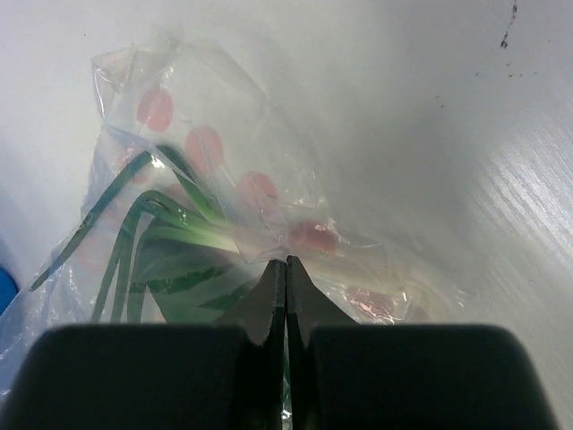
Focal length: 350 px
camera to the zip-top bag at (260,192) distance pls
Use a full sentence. The zip-top bag at (260,192) appears at a camera distance of 7.0 in.
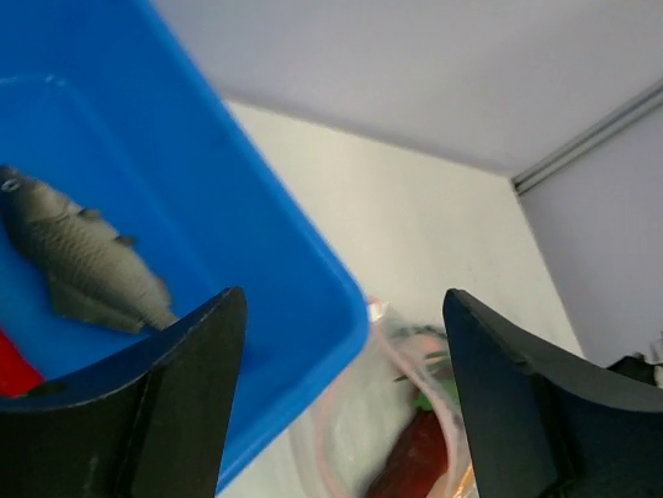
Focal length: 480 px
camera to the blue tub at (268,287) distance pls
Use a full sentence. The blue tub at (268,287) appears at a camera distance of 15.9 in.
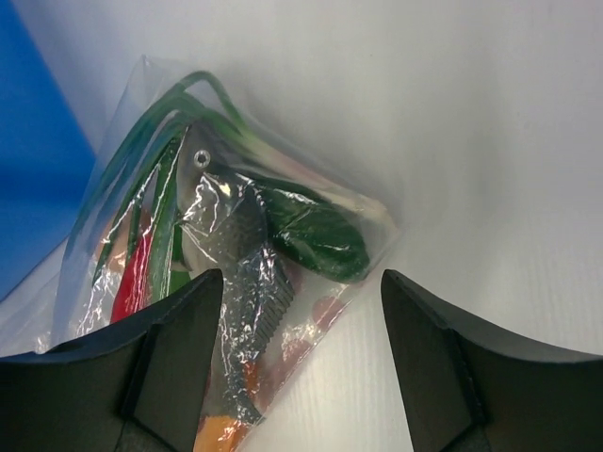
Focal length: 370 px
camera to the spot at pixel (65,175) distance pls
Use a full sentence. The spot at pixel (65,175) appears at a camera distance of 11.6 in.
